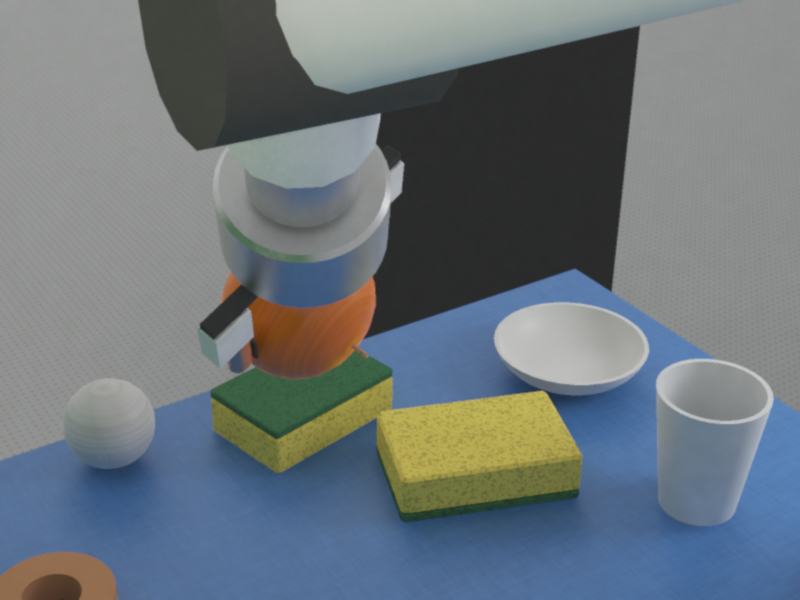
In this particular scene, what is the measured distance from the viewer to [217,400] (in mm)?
859

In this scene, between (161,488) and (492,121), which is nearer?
(161,488)

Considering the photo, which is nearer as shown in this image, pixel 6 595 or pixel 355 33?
pixel 355 33

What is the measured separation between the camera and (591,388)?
89.0 cm

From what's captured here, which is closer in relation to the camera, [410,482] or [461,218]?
[410,482]

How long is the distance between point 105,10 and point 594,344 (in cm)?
391.4

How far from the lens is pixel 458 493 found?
79.8 cm

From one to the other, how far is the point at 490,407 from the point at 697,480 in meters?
0.14

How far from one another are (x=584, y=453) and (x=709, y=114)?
122.99 inches

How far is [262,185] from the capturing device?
1.842ft

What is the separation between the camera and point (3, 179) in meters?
3.40

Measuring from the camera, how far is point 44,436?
245.3 centimetres

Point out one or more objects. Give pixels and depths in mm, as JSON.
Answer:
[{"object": "bowl", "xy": [571, 347], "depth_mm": 966}, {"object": "cup", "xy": [703, 446], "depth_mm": 764}]

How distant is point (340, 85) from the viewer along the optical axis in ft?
1.51

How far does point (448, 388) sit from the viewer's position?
3.038ft

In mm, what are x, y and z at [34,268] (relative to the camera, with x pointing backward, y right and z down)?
(-2998, -825, -71)

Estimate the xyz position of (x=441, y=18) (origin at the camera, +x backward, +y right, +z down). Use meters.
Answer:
(-0.386, 0.012, -0.082)

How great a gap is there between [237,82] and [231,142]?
0.03 m
